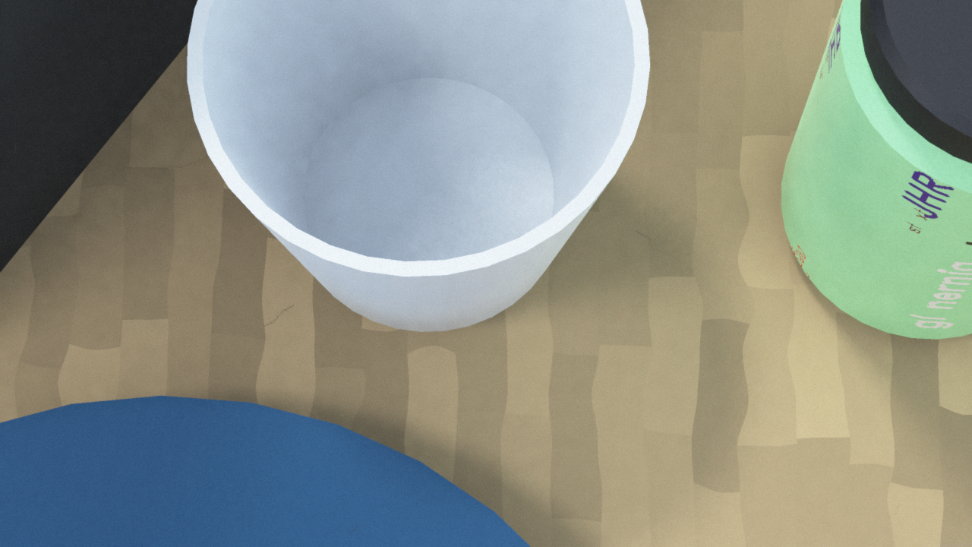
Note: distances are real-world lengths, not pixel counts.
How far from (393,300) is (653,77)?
10.3 centimetres

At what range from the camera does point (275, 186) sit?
1.622 ft

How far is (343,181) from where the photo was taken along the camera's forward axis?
20.65 inches

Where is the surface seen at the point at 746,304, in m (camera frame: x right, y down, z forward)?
(0.059, 0.007, 0.520)

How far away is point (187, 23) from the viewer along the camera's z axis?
0.532 meters

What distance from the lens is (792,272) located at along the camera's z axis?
52.2cm

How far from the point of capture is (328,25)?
0.500 metres

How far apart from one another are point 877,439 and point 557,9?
12.1 centimetres

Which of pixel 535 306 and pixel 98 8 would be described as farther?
pixel 535 306

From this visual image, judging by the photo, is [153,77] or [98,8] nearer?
[98,8]

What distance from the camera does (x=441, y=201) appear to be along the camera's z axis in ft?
1.716

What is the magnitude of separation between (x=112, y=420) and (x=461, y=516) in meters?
0.078

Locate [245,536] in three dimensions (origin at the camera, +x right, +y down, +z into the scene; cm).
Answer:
(-5.2, 5.7, 49.1)

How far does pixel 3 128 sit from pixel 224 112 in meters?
0.051

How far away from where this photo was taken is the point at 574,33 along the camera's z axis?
483mm

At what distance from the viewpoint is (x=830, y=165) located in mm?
462

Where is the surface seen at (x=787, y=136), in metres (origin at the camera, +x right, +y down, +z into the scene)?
(0.070, -0.032, 0.532)

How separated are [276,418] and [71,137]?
0.082 meters

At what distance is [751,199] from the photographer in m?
0.527
